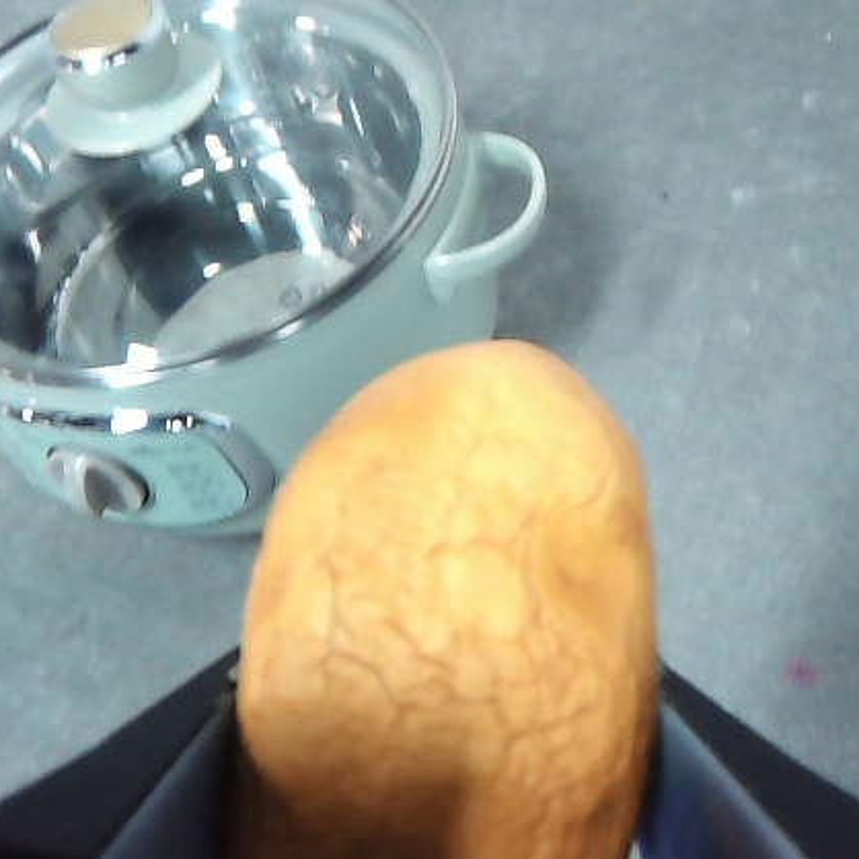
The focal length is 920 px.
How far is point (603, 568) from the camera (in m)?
0.100
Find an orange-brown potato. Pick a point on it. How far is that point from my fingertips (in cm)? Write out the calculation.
Where the fingertips would meet: pixel (449, 668), depth: about 13.4 cm
Orange-brown potato: pixel (449, 687), depth: about 9.0 cm
Ahead = object depth - fingertip depth = 9.0 - 13.4 = -4.4 cm
Right of the fingertips: about 0.0 cm
Down from the fingertips: about -0.7 cm
Total distance = sqrt(ahead^2 + right^2 + down^2) = sqrt((-4.4)^2 + 0.0^2 + (-0.7)^2) = 4.5 cm
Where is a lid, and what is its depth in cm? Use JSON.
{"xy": [153, 185], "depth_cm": 46.5}
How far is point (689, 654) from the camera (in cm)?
38.3
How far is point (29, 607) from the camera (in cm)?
44.2
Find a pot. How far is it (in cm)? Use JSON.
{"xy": [179, 220], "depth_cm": 47.9}
